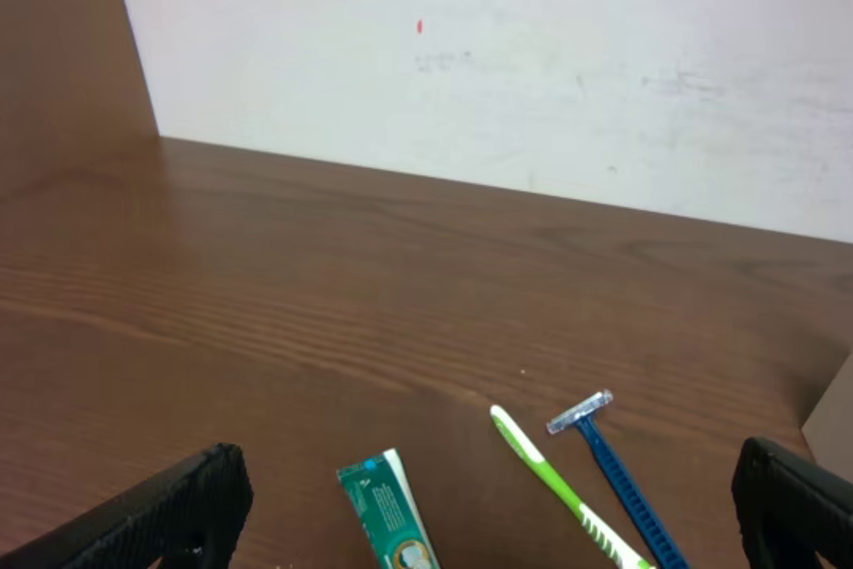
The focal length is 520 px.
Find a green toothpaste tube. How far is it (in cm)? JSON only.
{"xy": [375, 482], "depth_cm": 26.4}
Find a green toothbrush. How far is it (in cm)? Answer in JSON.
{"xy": [613, 546], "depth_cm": 24.5}
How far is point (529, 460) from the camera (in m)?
0.287
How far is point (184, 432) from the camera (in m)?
0.292
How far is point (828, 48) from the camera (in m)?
0.478
